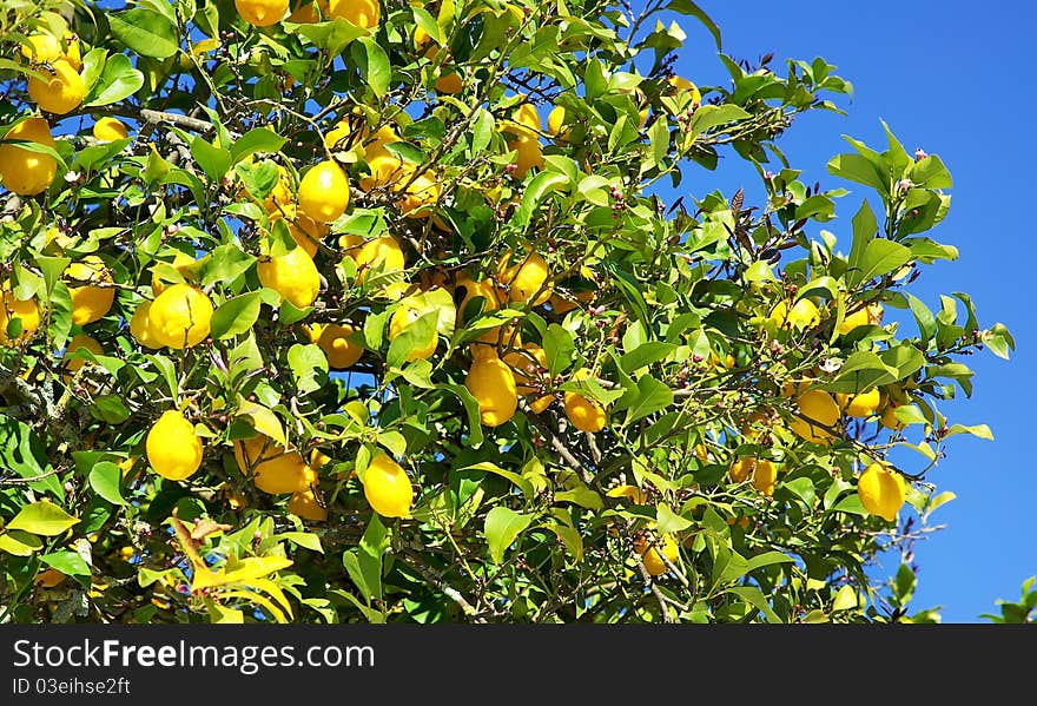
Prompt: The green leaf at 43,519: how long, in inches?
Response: about 3 inches

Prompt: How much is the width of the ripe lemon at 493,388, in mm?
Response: about 52 millimeters

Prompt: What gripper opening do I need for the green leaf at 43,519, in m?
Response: about 0.04 meters

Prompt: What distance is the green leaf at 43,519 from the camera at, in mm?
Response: about 1825 millimeters

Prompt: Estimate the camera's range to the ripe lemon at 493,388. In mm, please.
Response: about 1996 millimeters

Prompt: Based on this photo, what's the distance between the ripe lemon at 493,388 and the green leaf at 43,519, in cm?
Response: about 53 centimeters

